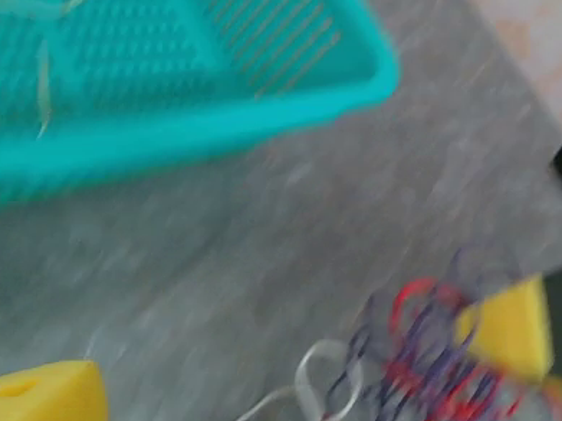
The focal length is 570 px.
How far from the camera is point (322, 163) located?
39.0 centimetres

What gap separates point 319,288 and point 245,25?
0.17 meters

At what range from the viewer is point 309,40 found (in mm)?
328

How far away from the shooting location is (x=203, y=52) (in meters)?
0.38

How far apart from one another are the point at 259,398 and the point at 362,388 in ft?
0.21

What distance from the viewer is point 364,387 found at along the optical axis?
12.80 inches

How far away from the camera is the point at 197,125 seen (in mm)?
222

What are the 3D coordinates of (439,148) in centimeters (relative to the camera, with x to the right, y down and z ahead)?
(13.2, -5.1, 45.8)

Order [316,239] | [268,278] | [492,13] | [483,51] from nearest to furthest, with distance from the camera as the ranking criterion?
[268,278] < [316,239] < [483,51] < [492,13]

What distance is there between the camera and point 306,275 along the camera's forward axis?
1.123 ft

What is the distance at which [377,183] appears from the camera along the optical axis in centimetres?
40.5

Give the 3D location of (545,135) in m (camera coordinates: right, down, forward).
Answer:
(0.271, -0.076, 0.551)

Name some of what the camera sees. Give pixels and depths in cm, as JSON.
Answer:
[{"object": "teal basket", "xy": [176, 127], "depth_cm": 21.7}]

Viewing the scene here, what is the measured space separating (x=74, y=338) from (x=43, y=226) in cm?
5.7

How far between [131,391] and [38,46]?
0.20 meters

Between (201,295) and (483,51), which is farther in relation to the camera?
(483,51)

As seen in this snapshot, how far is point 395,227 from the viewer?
394mm

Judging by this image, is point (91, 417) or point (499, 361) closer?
point (91, 417)
